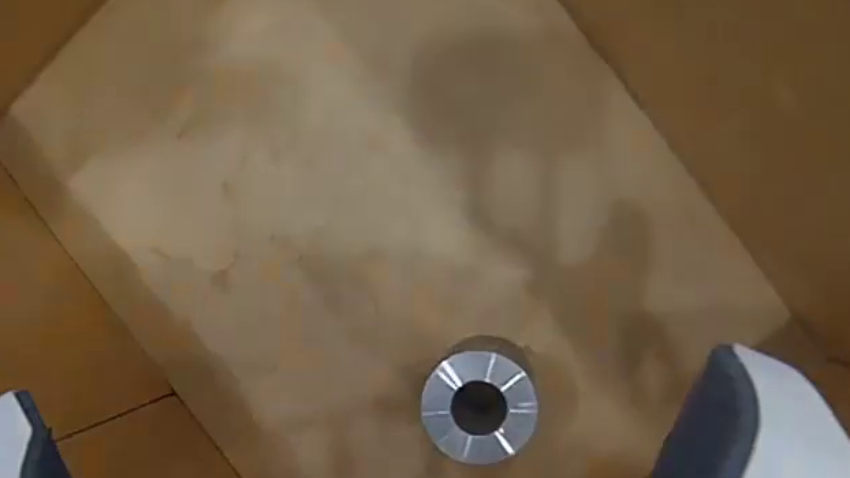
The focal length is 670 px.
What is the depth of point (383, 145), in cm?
26.1
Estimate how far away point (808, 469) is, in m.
0.079
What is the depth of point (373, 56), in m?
0.257
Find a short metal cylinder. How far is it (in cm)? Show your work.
Pixel: (481, 399)
Opposite edges: (480, 346), (480, 465)
Apparent size = 465 - 346 = 119 px
Actual size ≈ 3.9 cm
Depth = focal length × actual size / apparent size = 670 × 3.9 / 119 = 22.0 cm
